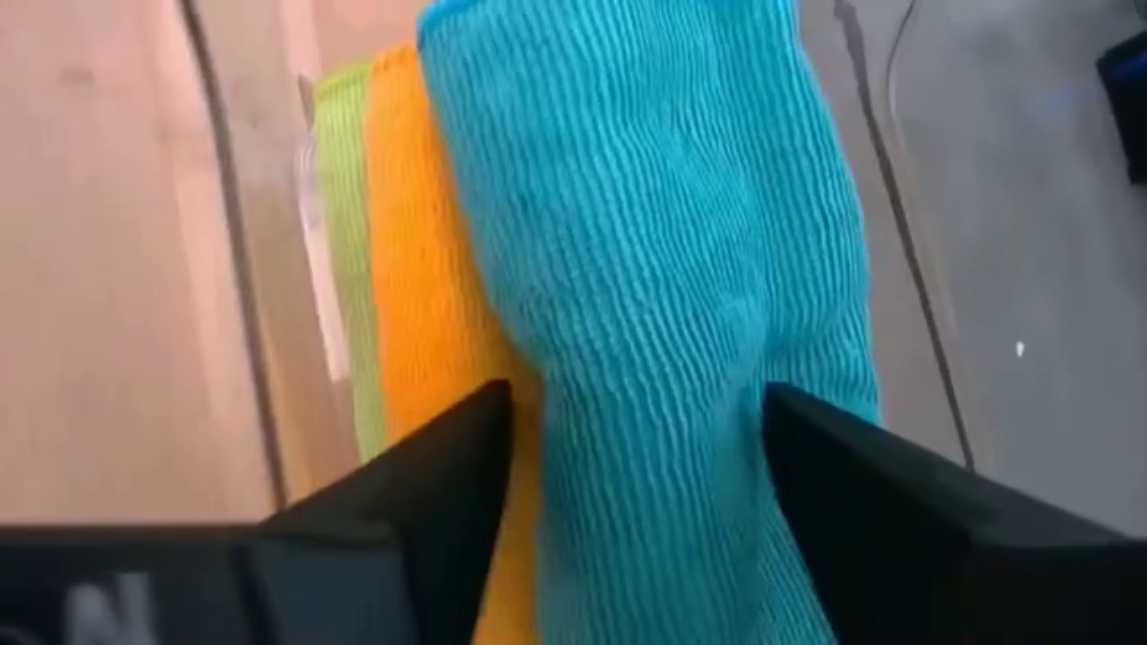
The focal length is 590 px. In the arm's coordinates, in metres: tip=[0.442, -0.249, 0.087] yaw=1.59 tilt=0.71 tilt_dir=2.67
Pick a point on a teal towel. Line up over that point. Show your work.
Teal towel: at (626, 251)
Where the gripper would land: (631, 424)
Offset right in the image ≈ -0.013 m
Offset up in the image ≈ 0.023 m
Image right, in the arm's axes = (cos(yaw), sin(yaw)) = (cos(1.59), sin(1.59)) = (-0.019, 1.000)
Image up, in the arm's axes = (-sin(yaw), cos(yaw)) = (-1.000, -0.019)
Move = offset right × image right + offset up × image up = -0.013 × (-0.019, 1.000) + 0.023 × (-1.000, -0.019) = (-0.023, -0.013) m
Goal = tip + move = (0.442, -0.249) + (-0.023, -0.013) = (0.419, -0.262) m
Length of the move = √((-0.023)² + (-0.013)²) = 0.026 m
Lined up before the move (within 0.02 m)? 0.026 ≥ 0.02, so no
